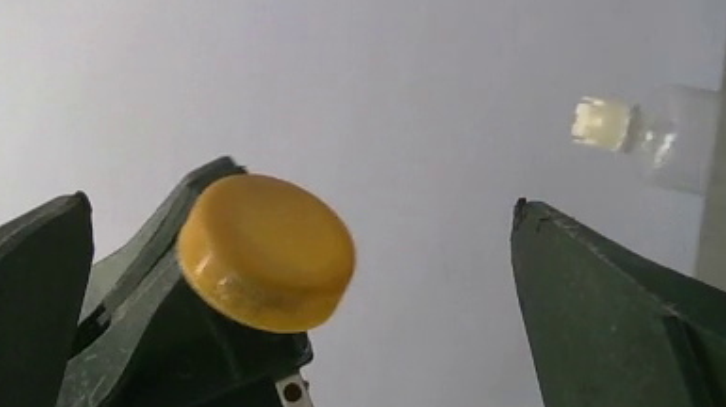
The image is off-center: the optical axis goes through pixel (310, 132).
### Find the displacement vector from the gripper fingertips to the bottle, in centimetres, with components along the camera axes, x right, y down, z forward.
[23.4, -1.8, 30.2]

